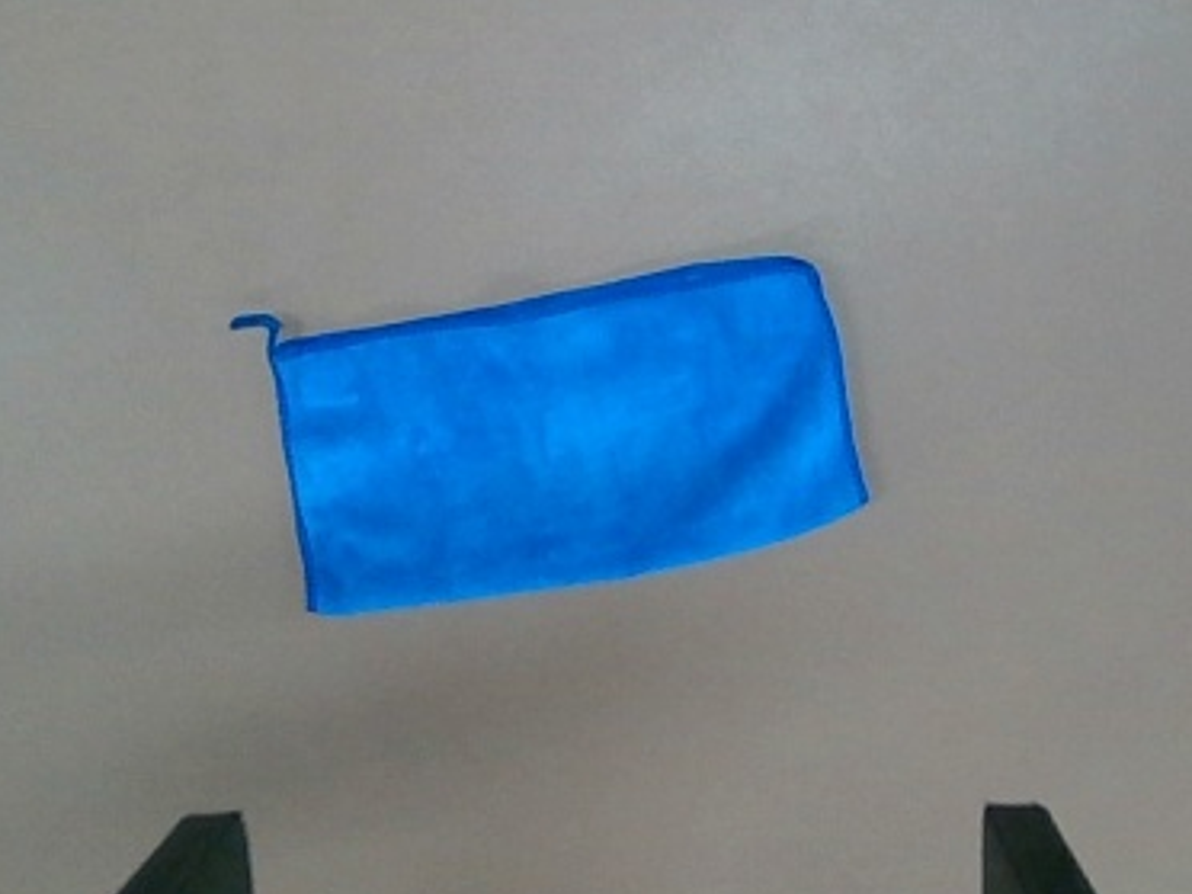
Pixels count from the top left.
the blue towel est. width	5.7in.
the blue towel end-to-end length	11.2in.
the blue towel depth (from camera)	25.0in.
